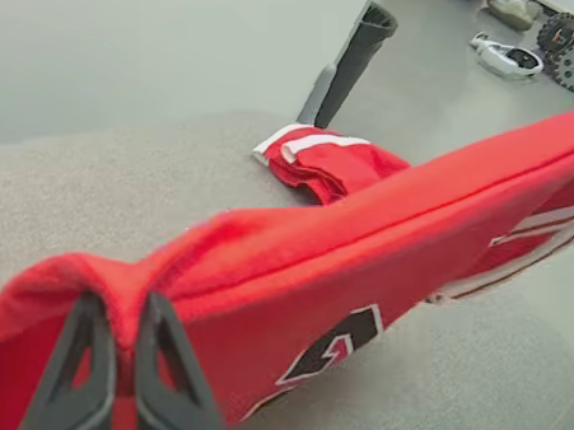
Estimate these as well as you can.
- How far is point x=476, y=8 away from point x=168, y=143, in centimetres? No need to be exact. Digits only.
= 341
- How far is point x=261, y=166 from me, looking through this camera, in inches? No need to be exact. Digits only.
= 28
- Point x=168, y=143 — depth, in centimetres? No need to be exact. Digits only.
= 66
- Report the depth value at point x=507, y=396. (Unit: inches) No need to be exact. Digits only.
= 24
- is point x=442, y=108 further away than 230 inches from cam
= No.
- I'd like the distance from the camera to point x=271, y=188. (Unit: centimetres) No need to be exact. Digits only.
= 67
